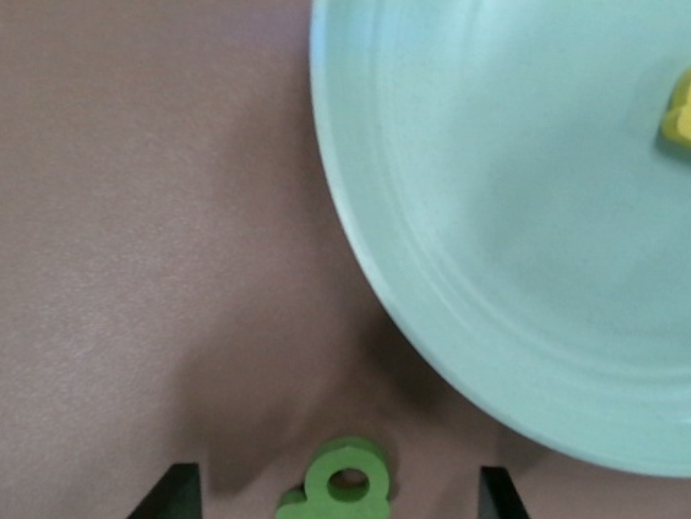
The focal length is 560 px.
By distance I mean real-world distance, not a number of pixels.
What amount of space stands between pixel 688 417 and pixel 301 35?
5.79 inches

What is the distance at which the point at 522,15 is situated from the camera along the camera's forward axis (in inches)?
5.62

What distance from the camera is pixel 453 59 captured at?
143mm

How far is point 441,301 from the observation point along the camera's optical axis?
13.8cm

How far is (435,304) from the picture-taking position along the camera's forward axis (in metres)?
0.137

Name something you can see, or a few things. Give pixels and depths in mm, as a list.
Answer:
- green plate (521,223): 148 mm

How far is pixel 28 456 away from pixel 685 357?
189 millimetres

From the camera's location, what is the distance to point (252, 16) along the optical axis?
0.148 m

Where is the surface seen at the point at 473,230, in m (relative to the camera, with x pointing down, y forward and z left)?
(-0.008, 0.146, -0.034)

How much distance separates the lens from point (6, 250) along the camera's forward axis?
15.5 centimetres

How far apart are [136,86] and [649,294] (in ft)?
0.492

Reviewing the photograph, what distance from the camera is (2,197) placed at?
0.503ft

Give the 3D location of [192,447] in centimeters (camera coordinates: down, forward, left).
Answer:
(5.4, 16.2, 4.4)

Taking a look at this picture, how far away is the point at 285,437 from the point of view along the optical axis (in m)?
0.162

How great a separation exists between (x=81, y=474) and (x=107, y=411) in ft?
0.069
